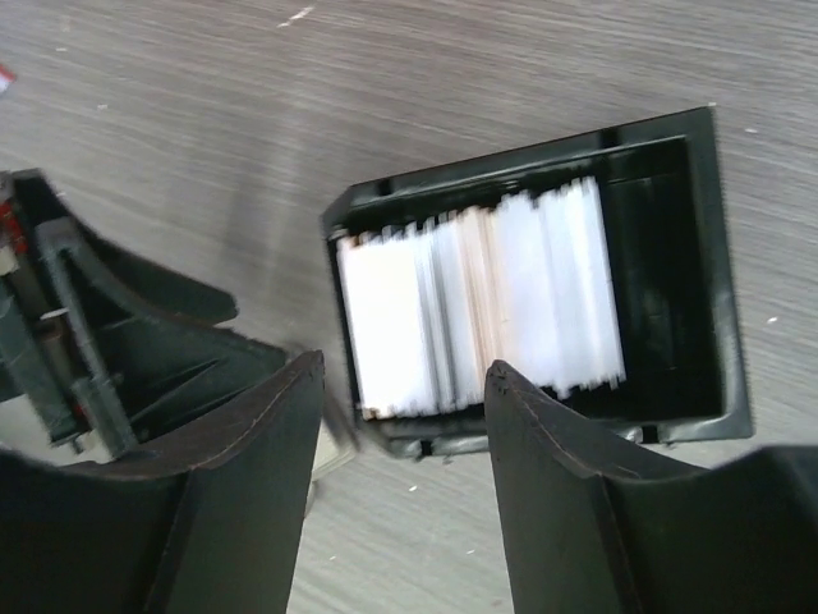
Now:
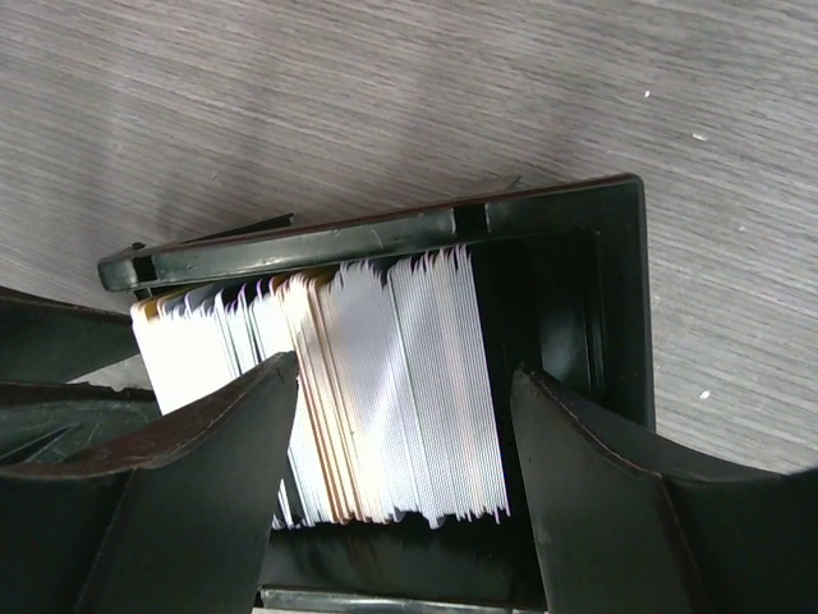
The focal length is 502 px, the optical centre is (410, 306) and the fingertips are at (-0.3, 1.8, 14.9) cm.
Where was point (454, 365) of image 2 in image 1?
[583, 266]
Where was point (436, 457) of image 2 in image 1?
[566, 339]
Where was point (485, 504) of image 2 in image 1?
[603, 374]
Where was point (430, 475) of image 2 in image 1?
[561, 354]
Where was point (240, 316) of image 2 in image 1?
[426, 240]
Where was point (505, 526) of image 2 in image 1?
[621, 388]
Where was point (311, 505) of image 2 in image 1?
[466, 381]
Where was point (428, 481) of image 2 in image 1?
[560, 359]
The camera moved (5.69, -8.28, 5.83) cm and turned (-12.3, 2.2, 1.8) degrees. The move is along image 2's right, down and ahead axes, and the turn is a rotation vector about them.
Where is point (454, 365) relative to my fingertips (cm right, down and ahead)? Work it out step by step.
Same point in image 1: (583, 266)
Lens distortion: small
With the camera's turn undone = (583, 266) rotated by (12.3, -2.2, -1.8) degrees = (565, 150)
Shift in y = 150 - 365 = -215 px
Pixels from centre = 150 - 306 = -156 px
Depth = (focal length * move down - pixels from centre * move ahead) / shift = (502 * (-8.28) - (-156) * 5.83) / (-215) = (-4156.56 - (-909.48)) / (-215) = -3247.08 / (-215) = 15.1 cm
Right of the camera = (x - centre x) * depth / focal length = (454 - 410) * 15.1 / 502 = 1.3 cm
Down from the camera = (y - centre y) * depth / focal length = (365 - 306) * 15.1 / 502 = 1.8 cm
From the fingertips = (right, down, depth) - fingertips = (1.3, 1.8, 15.1) - (-0.3, 1.8, 14.9) = (1.6, 0.0, 0.2) cm
Would closing now pinch that exact spot? yes
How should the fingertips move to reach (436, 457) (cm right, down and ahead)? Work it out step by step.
Same point in image 1: (566, 339)
Lens distortion: small
With the camera's turn undone = (566, 339) rotated by (12.3, -2.2, -1.8) degrees = (546, 226)
Shift in y = 226 - 457 = -231 px
Pixels from centre = 226 - 306 = -80 px
Depth = (focal length * move down - pixels from centre * move ahead) / shift = (502 * (-8.28) - (-80) * 5.83) / (-231) = (-4156.56 - (-466.4)) / (-231) = -3690.16 / (-231) = 16.0 cm
Right of the camera = (x - centre x) * depth / focal length = (436 - 410) * 16.0 / 502 = 0.8 cm
Down from the camera = (y - centre y) * depth / focal length = (457 - 306) * 16.0 / 502 = 4.8 cm
From the fingertips = (right, down, depth) - fingertips = (0.8, 4.8, 16.0) - (-0.3, 1.8, 14.9) = (1.1, 3.0, 1.1) cm
Would closing now pinch that exact spot? no
